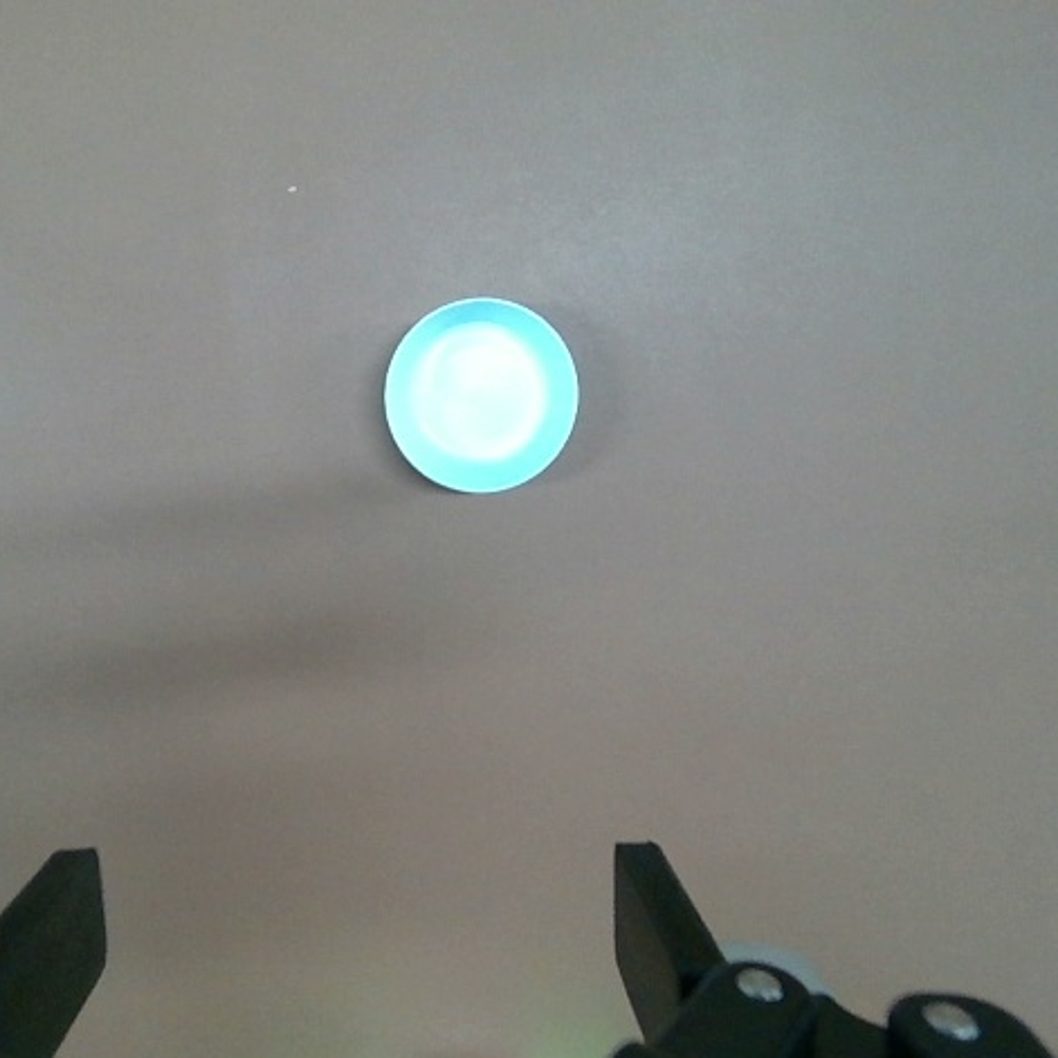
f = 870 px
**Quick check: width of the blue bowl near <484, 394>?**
about 5.0 inches

